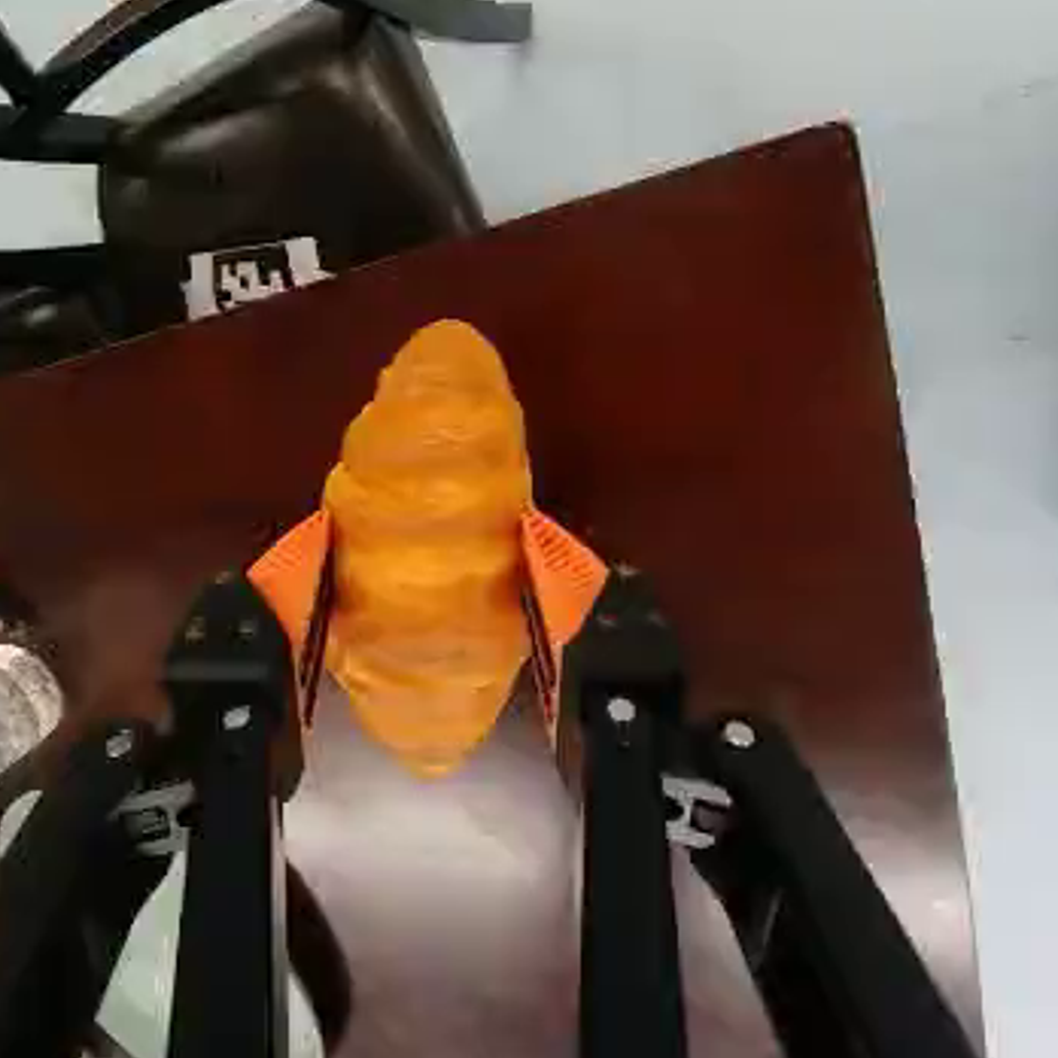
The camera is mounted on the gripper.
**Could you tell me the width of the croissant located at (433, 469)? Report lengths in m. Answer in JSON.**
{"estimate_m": 0.046}

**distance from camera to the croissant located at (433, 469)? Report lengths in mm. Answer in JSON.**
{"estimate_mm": 173}

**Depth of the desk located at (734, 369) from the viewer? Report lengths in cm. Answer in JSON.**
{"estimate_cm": 21.1}

